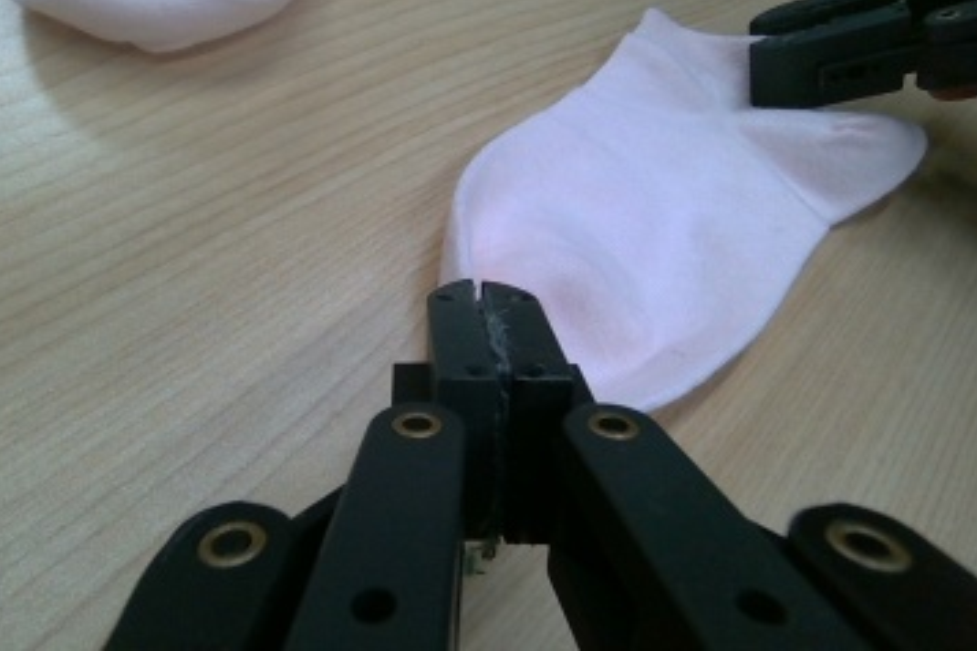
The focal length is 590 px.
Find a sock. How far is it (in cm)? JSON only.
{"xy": [649, 206], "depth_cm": 15.5}
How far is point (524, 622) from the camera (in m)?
0.10
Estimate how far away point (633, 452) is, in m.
0.07
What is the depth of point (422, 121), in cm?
15.7
